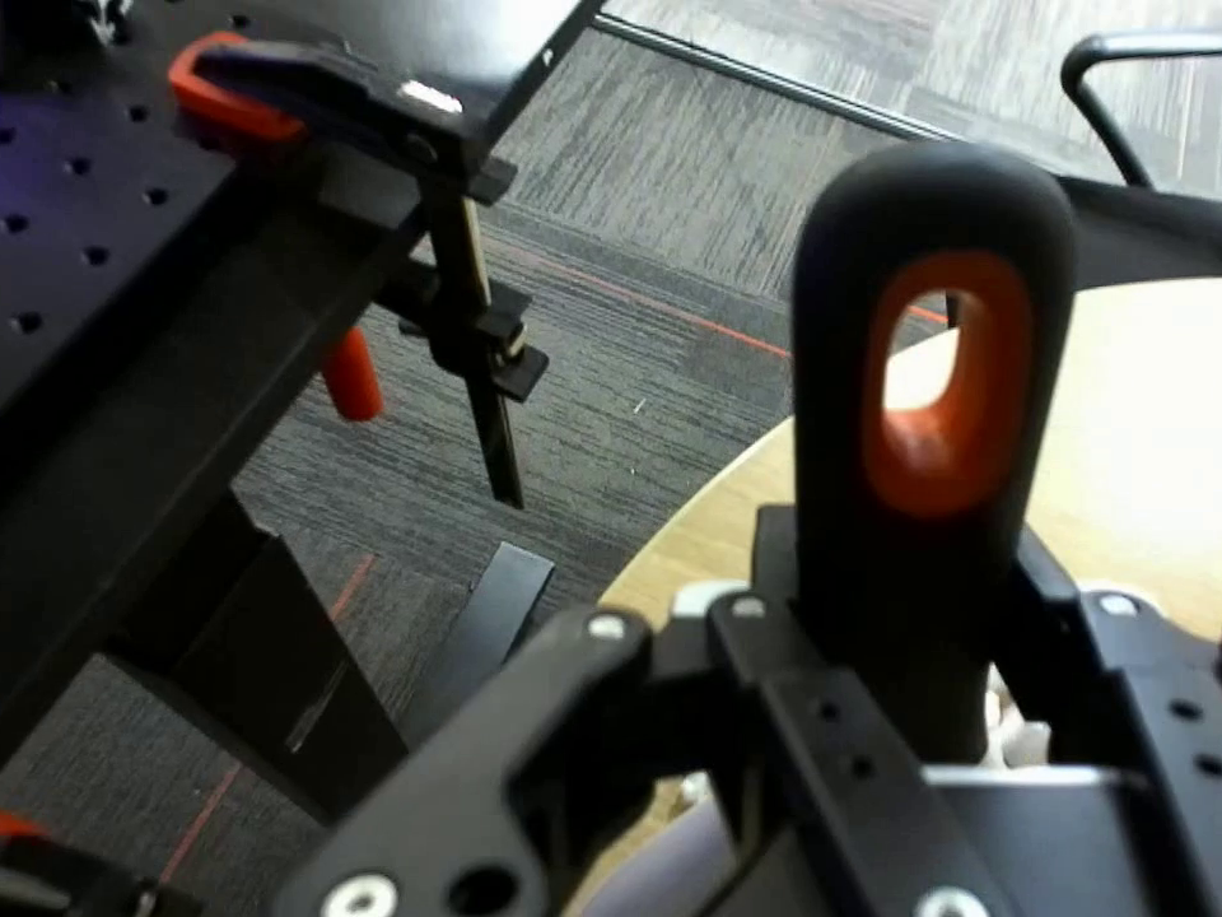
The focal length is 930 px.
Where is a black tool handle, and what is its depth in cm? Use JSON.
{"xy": [943, 218], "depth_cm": 10.0}
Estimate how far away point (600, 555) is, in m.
1.254
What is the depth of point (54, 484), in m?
0.242
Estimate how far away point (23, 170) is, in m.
0.273
